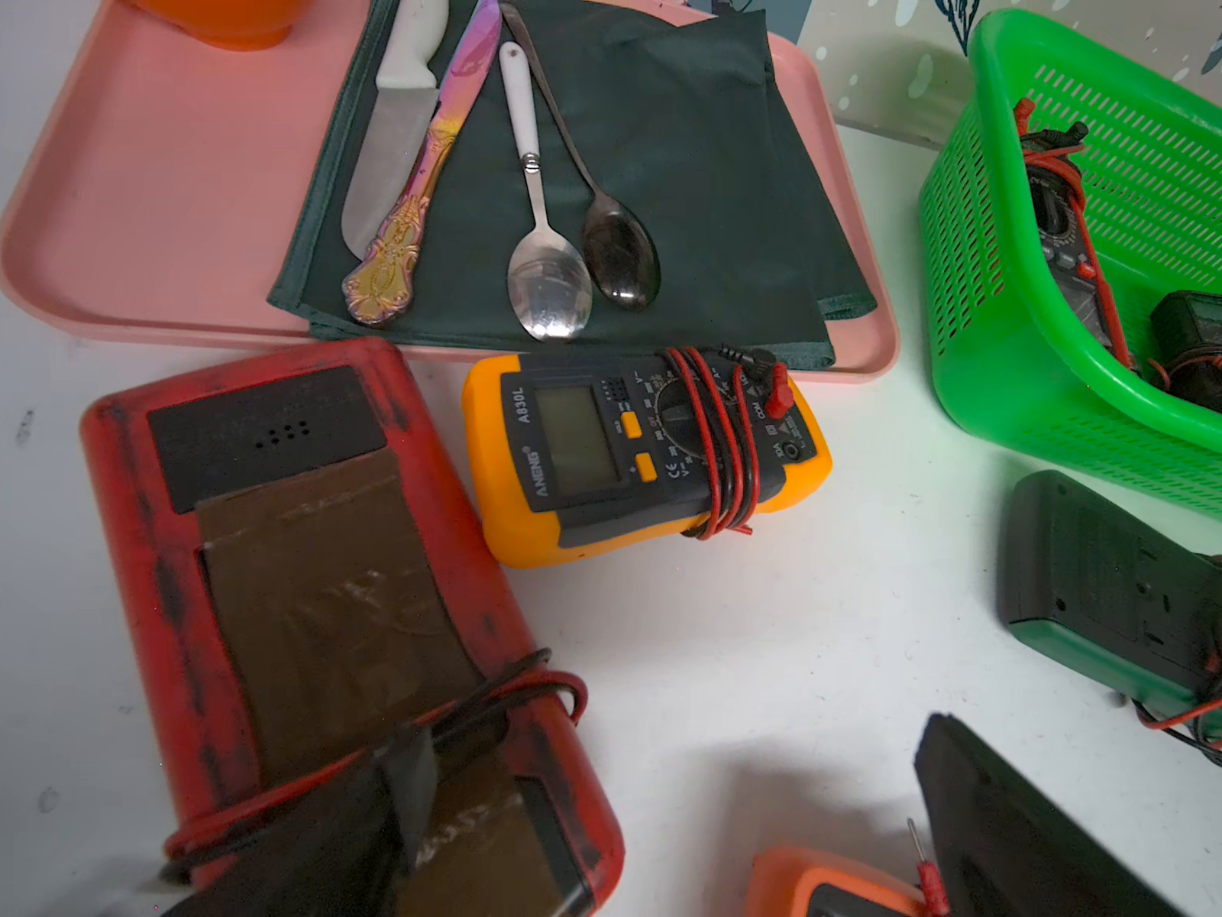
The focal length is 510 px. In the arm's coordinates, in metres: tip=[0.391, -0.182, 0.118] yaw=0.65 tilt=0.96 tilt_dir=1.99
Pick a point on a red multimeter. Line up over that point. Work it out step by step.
Red multimeter: pixel (325, 586)
Spot straight below the gripper: (589, 729)
Error right in the picture: about -0.082 m
Error up in the picture: about 0.034 m
Picture right, in the arm's axes = (cos(yaw), sin(yaw)) = (cos(0.65), sin(0.65)) = (0.796, 0.605)
Picture up, in the arm's axes = (-sin(yaw), cos(yaw)) = (-0.605, 0.796)
Move = error right * picture right + error up * picture up = -0.082 * (0.796, 0.605) + 0.034 * (-0.605, 0.796) = (-0.086, -0.023) m
New position = tip + move = (0.391, -0.182) + (-0.086, -0.023) = (0.305, -0.205) m
Length of the move = sqrt((-0.086)^2 + (-0.023)^2) = 0.089 m
Already lined up (within 0.02 m)? 0.089 >= 0.02, so no
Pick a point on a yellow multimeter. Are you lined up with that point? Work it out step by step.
Yellow multimeter: pixel (643, 452)
Spot straight below the gripper: (589, 729)
Error right in the picture: about 0.006 m
Error up in the picture: about 0.082 m
Picture right, in the arm's axes = (cos(yaw), sin(yaw)) = (cos(0.65), sin(0.65)) = (0.796, 0.605)
Picture up, in the arm's axes = (-sin(yaw), cos(yaw)) = (-0.605, 0.796)
Move = error right * picture right + error up * picture up = 0.006 * (0.796, 0.605) + 0.082 * (-0.605, 0.796) = (-0.045, 0.069) m
New position = tip + move = (0.391, -0.182) + (-0.045, 0.069) = (0.346, -0.113) m
Length of the move = sqrt((-0.045)^2 + 0.069^2) = 0.082 m
Lined up (within 0.02 m)? 0.082 >= 0.02, so no
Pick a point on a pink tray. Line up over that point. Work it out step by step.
Pink tray: pixel (152, 238)
Spot straight below the gripper: (589, 729)
Error right in the picture: about -0.185 m
Error up in the picture: about 0.162 m
Picture right, in the arm's axes = (cos(yaw), sin(yaw)) = (cos(0.65), sin(0.65)) = (0.796, 0.605)
Picture up, in the arm's axes = (-sin(yaw), cos(yaw)) = (-0.605, 0.796)
Move = error right * picture right + error up * picture up = -0.185 * (0.796, 0.605) + 0.162 * (-0.605, 0.796) = (-0.245, 0.017) m
New position = tip + move = (0.391, -0.182) + (-0.245, 0.017) = (0.146, -0.165) m
Length of the move = sqrt((-0.245)^2 + 0.017^2) = 0.246 m
Already lined up (within 0.02 m)? 0.246 >= 0.02, so no
